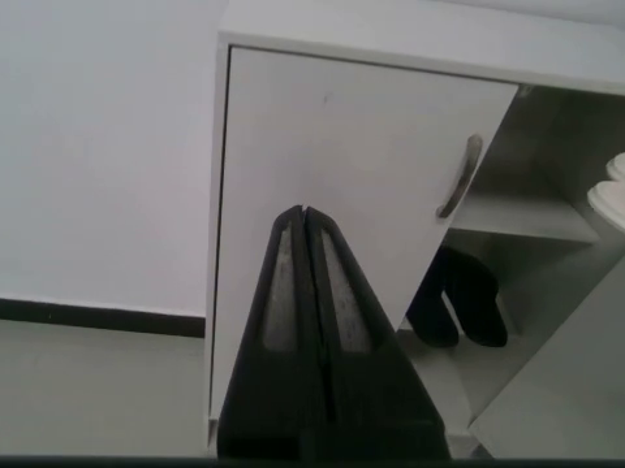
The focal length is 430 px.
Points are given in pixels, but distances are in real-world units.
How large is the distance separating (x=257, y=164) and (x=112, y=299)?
61.1cm

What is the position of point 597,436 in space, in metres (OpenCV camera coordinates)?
(0.346, 0.249, 0.558)

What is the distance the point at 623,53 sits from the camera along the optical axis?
0.435m

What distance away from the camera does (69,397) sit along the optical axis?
0.745 metres

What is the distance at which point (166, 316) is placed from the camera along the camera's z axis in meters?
0.847

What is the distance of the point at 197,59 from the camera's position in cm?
54.7

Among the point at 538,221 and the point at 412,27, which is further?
the point at 538,221

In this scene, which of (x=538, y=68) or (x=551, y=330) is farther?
(x=551, y=330)

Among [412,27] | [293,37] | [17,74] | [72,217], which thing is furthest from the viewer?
[72,217]

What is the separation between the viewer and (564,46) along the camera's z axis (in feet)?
1.406

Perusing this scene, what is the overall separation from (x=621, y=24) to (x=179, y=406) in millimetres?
884

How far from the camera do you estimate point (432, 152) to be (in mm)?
369

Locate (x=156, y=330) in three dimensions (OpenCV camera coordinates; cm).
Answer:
(-32.9, 20.5, 87.0)

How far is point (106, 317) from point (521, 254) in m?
0.765

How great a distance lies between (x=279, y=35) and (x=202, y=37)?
282 mm

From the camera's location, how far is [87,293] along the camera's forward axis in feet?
2.630

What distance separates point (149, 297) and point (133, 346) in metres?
0.119

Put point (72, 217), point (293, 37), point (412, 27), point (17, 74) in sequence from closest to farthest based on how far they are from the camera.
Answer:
point (293, 37), point (412, 27), point (17, 74), point (72, 217)

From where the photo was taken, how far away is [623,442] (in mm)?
536

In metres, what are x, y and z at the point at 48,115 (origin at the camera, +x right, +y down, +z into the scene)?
(-0.376, -0.170, 0.576)

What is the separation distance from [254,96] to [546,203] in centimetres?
44.7

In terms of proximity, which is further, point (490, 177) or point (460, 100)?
point (490, 177)

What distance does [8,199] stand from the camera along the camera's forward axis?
65.7 centimetres
